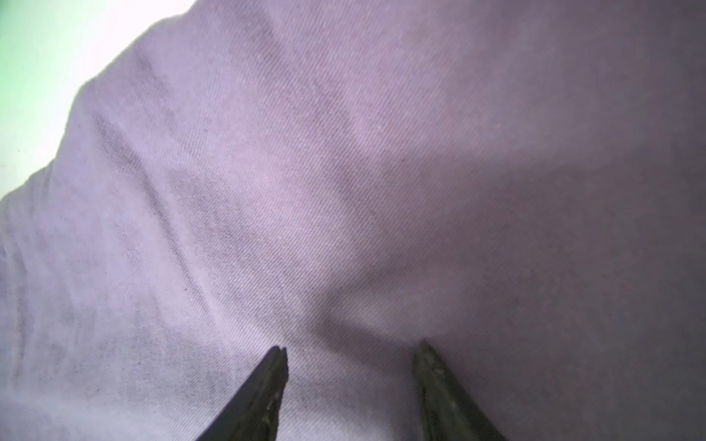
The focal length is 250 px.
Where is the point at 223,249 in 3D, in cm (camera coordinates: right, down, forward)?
(-5.8, 1.3, 11.2)

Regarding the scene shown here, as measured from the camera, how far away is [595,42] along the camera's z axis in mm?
72

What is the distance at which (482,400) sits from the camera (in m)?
0.085

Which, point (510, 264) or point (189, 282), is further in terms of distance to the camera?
point (189, 282)

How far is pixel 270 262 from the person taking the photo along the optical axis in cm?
10.7

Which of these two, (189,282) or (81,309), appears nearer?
(189,282)

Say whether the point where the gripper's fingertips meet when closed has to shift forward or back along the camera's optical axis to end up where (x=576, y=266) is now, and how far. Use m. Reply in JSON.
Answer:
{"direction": "back", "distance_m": 0.020}

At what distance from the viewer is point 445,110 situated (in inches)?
3.38

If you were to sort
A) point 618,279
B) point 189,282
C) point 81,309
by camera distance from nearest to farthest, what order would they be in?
point 618,279 → point 189,282 → point 81,309

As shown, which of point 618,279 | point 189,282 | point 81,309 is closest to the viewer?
point 618,279

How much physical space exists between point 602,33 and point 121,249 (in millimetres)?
219

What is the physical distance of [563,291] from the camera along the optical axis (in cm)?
7.7

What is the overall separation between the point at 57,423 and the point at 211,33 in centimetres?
21.3

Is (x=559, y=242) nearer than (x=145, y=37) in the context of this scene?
Yes

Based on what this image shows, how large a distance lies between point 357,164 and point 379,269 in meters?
0.039

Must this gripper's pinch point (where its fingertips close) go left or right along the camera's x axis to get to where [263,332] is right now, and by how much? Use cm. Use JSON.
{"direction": "left", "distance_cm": 3.8}

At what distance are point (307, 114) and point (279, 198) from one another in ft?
0.111

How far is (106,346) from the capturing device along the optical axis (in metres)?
0.138

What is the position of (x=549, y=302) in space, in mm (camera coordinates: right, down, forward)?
(63, 25, 78)

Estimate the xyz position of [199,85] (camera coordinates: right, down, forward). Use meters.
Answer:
(-0.069, -0.057, 0.113)

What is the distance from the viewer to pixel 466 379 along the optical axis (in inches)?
3.42

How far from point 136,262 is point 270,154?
0.317ft

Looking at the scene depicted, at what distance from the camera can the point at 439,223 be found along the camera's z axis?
0.291 feet

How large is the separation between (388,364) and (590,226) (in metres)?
0.080

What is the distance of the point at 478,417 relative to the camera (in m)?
0.062

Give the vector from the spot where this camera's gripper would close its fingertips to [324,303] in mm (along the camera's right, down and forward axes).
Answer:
(-11, -18, 6)

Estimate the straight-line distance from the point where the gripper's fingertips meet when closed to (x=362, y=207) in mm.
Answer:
55
